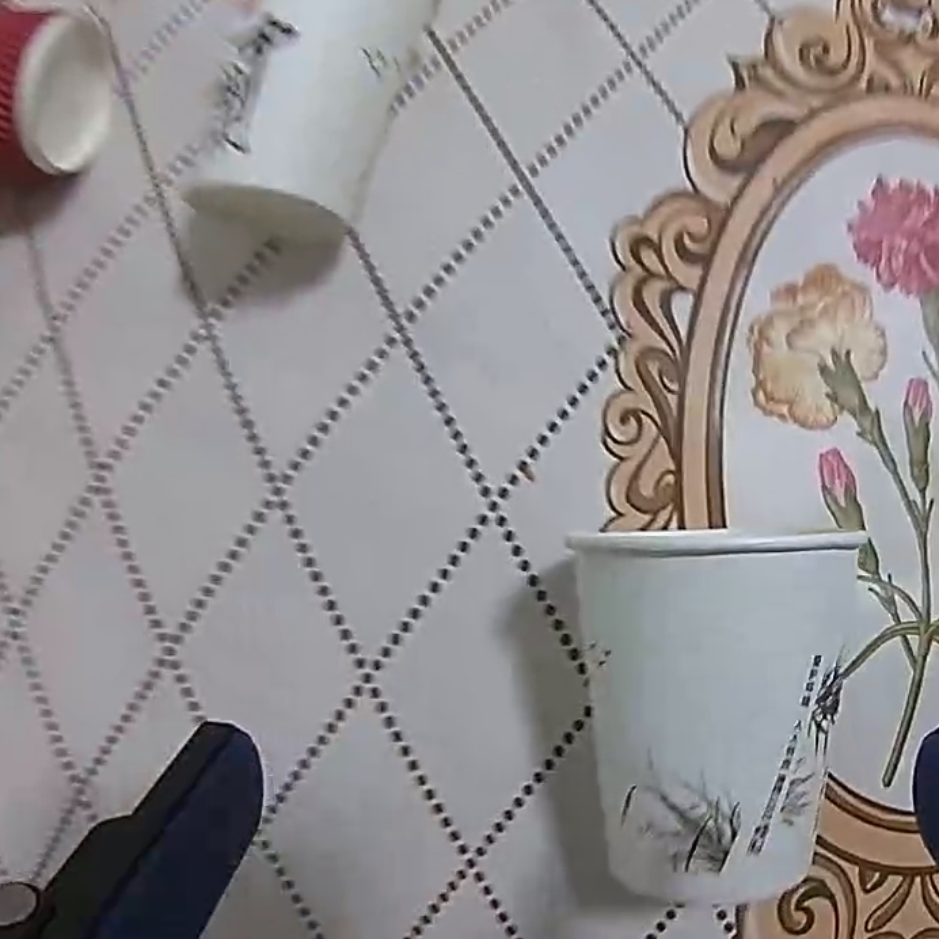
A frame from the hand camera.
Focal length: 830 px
After rotating the image a quarter turn to the left, would the white mug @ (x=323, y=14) sit below or above the white paper cup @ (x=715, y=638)?
Below
If this image were shown on a transparent display and viewed from its front, is the white mug to the right or left of the white paper cup?
Left
If the screen darkens row by row starting at the bottom, which of the white paper cup or the white mug goes dark first?
The white paper cup
